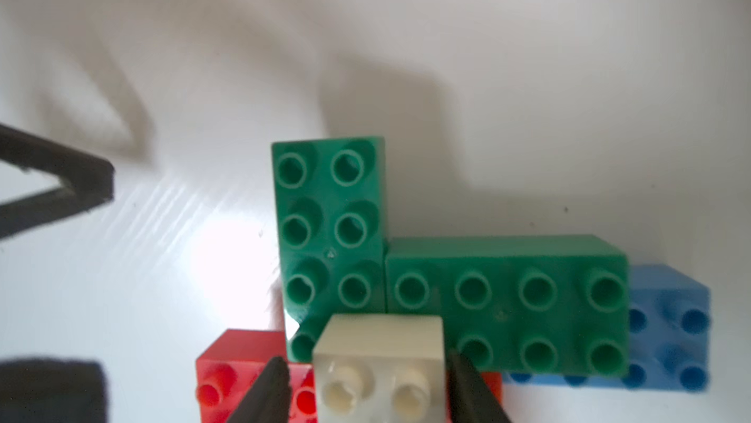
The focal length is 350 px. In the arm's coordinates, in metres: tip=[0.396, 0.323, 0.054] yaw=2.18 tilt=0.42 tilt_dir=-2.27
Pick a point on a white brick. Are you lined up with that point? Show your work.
White brick: pixel (378, 394)
Spot straight below the gripper: (359, 383)
Gap right in the image: about 0.006 m
Gap up in the image: about 0.005 m (measured parallel to the ground, though from here the point appears below the landing spot)
Image right, in the arm's axes = (cos(yaw), sin(yaw)) = (cos(2.18), sin(2.18)) = (-0.572, 0.820)
Image up, in the arm's axes = (-sin(yaw), cos(yaw)) = (-0.820, -0.572)
Move = gap right * image right + gap up * image up = 0.006 * (-0.572, 0.820) + 0.005 * (-0.820, -0.572) = (-0.008, 0.002) m
Target = tip + move = (0.396, 0.323) + (-0.008, 0.002) = (0.388, 0.325) m
Distance to move = sqrt((-0.008)^2 + 0.002^2) = 0.008 m
Lined up (within 0.02 m)? 0.008 < 0.02, so yes
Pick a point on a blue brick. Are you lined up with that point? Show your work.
Blue brick: pixel (665, 328)
Spot straight below the gripper: (359, 383)
Gap right in the image: about 0.092 m
Gap up in the image: about 0.009 m
Image right, in the arm's axes = (cos(yaw), sin(yaw)) = (cos(2.18), sin(2.18)) = (-0.572, 0.820)
Image up, in the arm's axes = (-sin(yaw), cos(yaw)) = (-0.820, -0.572)
Move = gap right * image right + gap up * image up = 0.092 * (-0.572, 0.820) + 0.009 * (-0.820, -0.572) = (-0.060, 0.070) m
Target = tip + move = (0.396, 0.323) + (-0.060, 0.070) = (0.336, 0.393) m
Distance to move = sqrt((-0.060)^2 + 0.070^2) = 0.092 m
Lined up (within 0.02 m)? 0.092 >= 0.02, so no
